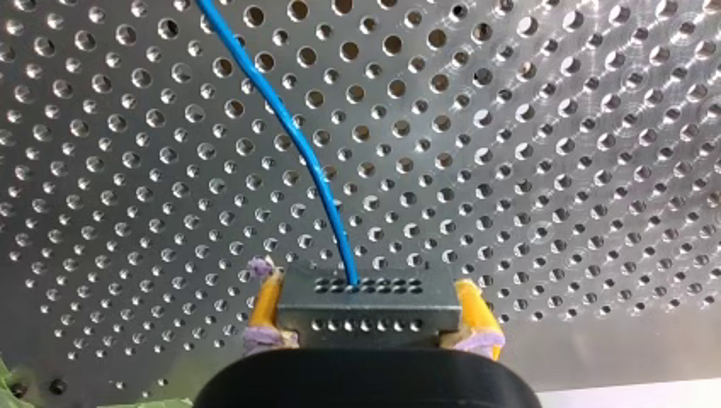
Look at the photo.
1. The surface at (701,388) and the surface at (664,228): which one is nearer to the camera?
surface at (664,228)
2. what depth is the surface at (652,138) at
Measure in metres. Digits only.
0.255
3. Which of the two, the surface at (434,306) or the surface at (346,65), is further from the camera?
surface at (346,65)
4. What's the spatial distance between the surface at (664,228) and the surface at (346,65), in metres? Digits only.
0.192
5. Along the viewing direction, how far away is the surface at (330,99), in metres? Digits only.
0.247
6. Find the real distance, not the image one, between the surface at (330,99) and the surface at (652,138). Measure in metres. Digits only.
0.160
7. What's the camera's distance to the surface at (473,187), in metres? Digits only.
0.269
